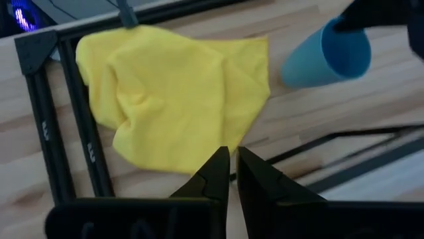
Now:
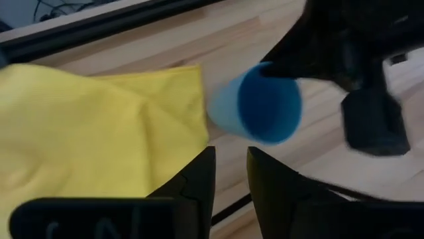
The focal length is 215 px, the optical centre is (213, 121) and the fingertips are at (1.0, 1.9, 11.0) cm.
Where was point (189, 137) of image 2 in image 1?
[256, 89]
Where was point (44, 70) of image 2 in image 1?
[160, 31]
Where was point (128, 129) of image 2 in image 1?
[211, 78]
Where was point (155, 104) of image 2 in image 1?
[232, 62]
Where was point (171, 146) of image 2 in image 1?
[241, 95]
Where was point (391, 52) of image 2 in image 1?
out of view
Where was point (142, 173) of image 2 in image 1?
[217, 111]
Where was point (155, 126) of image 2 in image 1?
[230, 78]
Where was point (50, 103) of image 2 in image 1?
[162, 52]
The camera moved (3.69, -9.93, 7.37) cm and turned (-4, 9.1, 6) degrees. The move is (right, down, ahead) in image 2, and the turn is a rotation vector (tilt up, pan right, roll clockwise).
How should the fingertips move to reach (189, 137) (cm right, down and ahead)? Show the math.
Same point in image 1: (256, 89)
Lens distortion: small
Without the rotation = (256, 89) rotated by (4, -9.1, -6) degrees = (217, 72)
Shift in y = 72 − 137 = -65 px
Pixels from centre = 72 − 121 = -49 px
Depth = (focal length × move down − pixels from centre × move ahead) ÷ shift = (215 × (-9.93) − (-49) × 7.37) ÷ (-65) = (-2134.95 − (-361.13)) ÷ (-65) = -1773.82 ÷ (-65) = 27.3 cm
Right of the camera = (x − centre x) × depth ÷ focal length = (189 − 213) × 27.3 ÷ 215 = -3.0 cm
Down from the camera = (y − centre y) × depth ÷ focal length = (137 − 121) × 27.3 ÷ 215 = 2.0 cm
From the fingertips = (right, down, depth) − fingertips = (-3.0, 2.0, 27.3) − (1.0, 1.9, 11.0) = (-4.0, 0.1, 16.3) cm
Is that point where the fingertips would close? no
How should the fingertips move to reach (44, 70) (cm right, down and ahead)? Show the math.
Same point in image 1: (160, 31)
Lens distortion: small
Without the rotation = (160, 31) rotated by (4, -9.1, -6) degrees = (108, 15)
Shift in x = 108 − 44 = 64 px
Pixels from centre = 108 − 213 = -105 px
Depth = (focal length × move right − pixels from centre × move ahead) ÷ shift = (215 × 3.69 − (-105) × 7.37) ÷ 64 = (793.35 − (-773.85)) ÷ 64 = 1567.2 ÷ 64 = 24.5 cm
Right of the camera ≈ -19.5 cm
Down from the camera ≈ -5.9 cm
From the fingertips = (right, down, depth) − fingertips = (-19.5, -5.9, 24.5) − (1.0, 1.9, 11.0) = (-20.5, -7.8, 13.5) cm
Is that point where the fingertips would close? no
